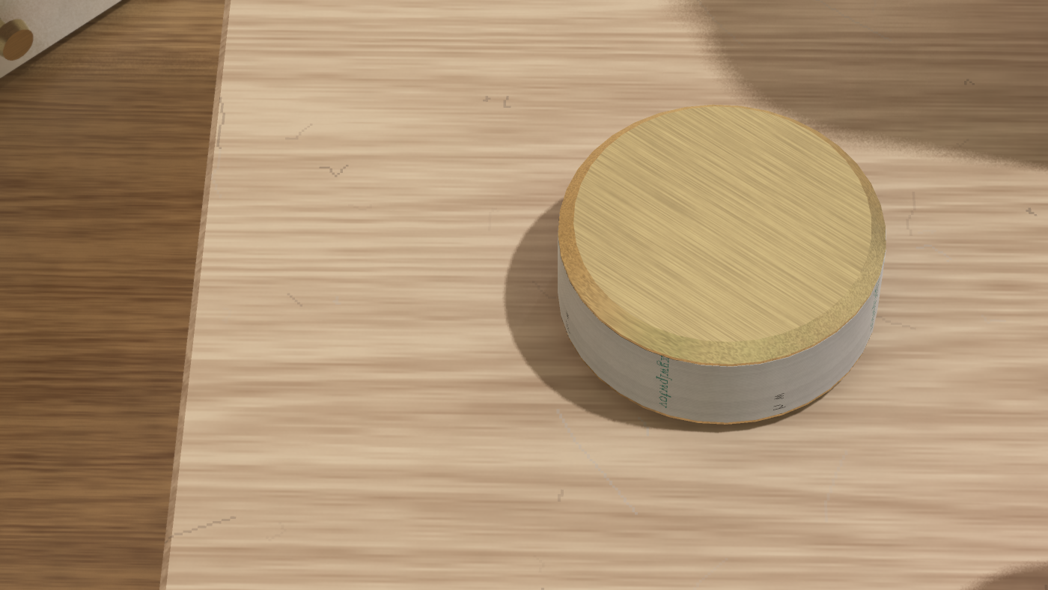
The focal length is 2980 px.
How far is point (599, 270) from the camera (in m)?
0.760
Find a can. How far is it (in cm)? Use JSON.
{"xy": [720, 263], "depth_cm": 76.1}
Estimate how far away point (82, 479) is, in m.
1.789
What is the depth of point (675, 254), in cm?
76.3
